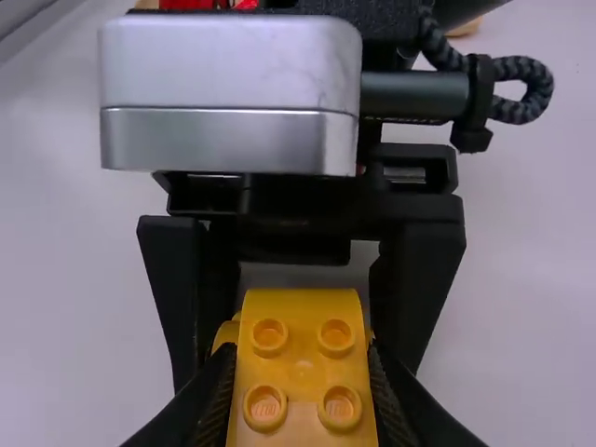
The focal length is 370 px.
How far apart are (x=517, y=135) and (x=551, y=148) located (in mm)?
23

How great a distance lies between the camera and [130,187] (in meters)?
0.222

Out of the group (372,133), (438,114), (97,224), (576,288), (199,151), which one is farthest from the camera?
(97,224)

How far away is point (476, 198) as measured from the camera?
21.1cm

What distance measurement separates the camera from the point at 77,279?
7.00 inches

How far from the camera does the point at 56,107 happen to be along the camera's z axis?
28.7 centimetres

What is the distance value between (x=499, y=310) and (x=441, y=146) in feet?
0.293

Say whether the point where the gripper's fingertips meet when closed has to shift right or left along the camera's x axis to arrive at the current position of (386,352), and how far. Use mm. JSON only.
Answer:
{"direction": "right", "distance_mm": 20}

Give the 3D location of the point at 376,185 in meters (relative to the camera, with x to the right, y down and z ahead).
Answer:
(0.024, -0.013, 0.113)

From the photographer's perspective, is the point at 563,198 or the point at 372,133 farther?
the point at 563,198

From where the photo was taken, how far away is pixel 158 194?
0.715 ft

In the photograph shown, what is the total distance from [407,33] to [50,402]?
17.7 cm

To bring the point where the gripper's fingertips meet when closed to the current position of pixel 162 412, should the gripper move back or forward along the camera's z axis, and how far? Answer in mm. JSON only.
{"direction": "back", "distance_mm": 34}

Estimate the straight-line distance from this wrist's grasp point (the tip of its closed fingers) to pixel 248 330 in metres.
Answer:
0.017

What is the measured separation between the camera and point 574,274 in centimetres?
17.5

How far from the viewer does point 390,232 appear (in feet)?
0.363

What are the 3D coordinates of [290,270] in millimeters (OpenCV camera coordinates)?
(-4, 21, 180)

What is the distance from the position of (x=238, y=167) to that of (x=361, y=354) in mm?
59

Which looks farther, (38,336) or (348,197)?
(38,336)

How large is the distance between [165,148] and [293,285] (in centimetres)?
11.6

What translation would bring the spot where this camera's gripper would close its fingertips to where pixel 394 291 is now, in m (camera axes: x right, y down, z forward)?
(0.027, -0.016, 0.012)

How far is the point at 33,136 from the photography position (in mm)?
261

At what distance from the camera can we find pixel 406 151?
0.118m

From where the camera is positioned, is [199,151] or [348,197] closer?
[199,151]

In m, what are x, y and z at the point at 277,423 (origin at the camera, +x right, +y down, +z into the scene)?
(-0.005, 0.044, 0.081)

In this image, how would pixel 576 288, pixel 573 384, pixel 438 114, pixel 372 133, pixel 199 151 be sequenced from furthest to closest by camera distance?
pixel 576 288 > pixel 573 384 > pixel 372 133 > pixel 438 114 > pixel 199 151
